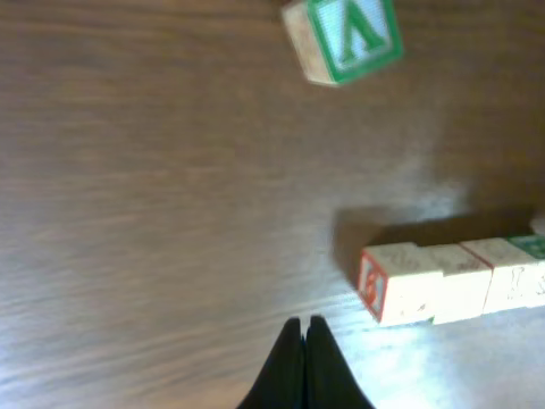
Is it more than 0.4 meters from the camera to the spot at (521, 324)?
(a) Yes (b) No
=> (b) No
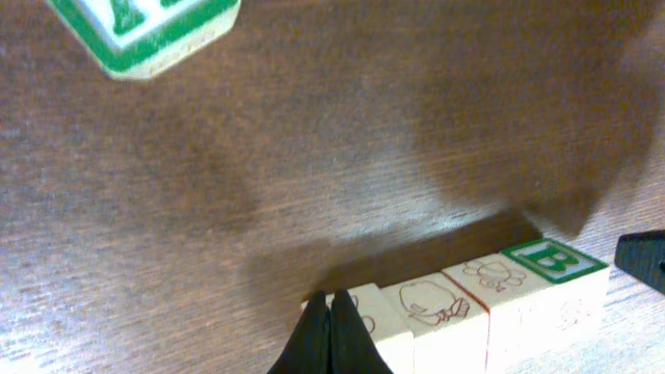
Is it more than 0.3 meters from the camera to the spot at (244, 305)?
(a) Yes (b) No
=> (b) No
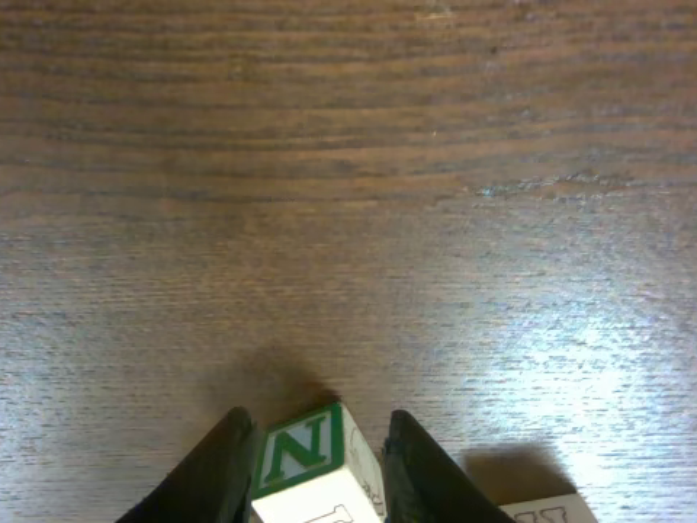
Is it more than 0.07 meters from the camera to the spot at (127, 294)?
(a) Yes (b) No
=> (a) Yes
